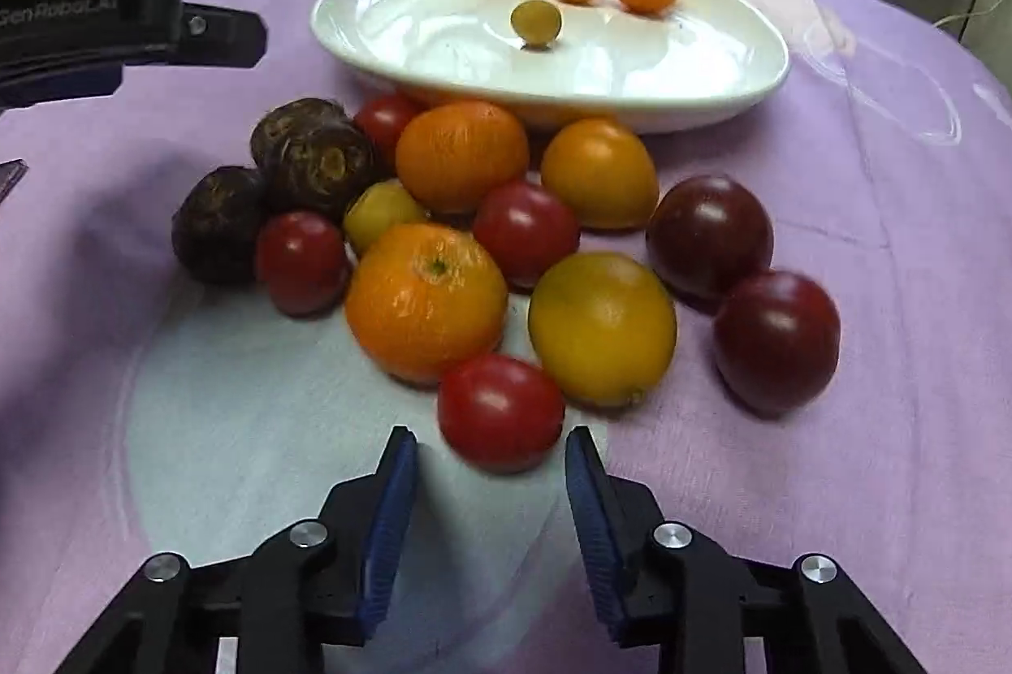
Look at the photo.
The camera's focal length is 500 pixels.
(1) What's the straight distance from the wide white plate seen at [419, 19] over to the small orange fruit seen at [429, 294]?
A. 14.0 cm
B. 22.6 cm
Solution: B
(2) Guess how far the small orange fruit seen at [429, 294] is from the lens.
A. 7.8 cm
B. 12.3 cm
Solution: B
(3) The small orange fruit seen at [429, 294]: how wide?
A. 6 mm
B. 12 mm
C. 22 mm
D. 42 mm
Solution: D
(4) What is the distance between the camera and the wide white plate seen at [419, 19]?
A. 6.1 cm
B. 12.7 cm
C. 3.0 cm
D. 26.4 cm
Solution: D
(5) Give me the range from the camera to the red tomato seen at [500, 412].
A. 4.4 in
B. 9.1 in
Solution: A
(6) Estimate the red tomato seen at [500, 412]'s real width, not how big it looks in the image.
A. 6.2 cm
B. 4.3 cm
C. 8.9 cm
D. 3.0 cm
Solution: D
